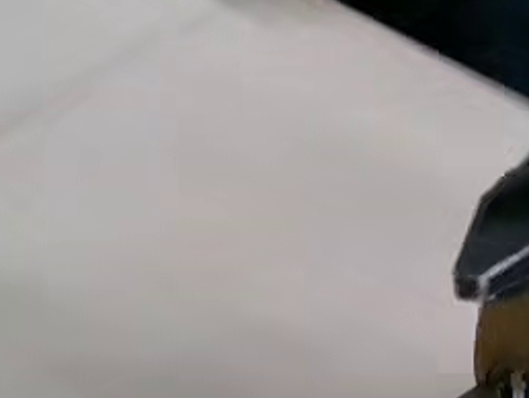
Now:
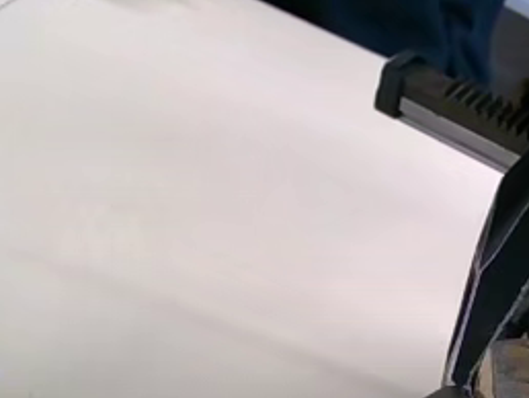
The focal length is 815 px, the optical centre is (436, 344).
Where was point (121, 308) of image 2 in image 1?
[275, 308]
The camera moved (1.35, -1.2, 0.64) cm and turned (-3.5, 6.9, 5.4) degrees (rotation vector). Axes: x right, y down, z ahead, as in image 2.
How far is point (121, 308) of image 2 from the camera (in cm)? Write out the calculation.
In image 1: (275, 308)
Lens distortion: small
With the camera's turn undone = (275, 308) rotated by (3.5, -6.9, -5.4) degrees = (164, 277)
Parallax in x = 164 − 121 = 43 px
Pixels from centre = 164 − 436 = -272 px
Depth = (focal length × move right − pixels from centre × move ahead) ÷ parallax = (815 × 1.35 − (-272) × 0.64) ÷ 43 = (1100.25 − (-174.08)) ÷ 43 = 1274.33 ÷ 43 = 29.6 cm
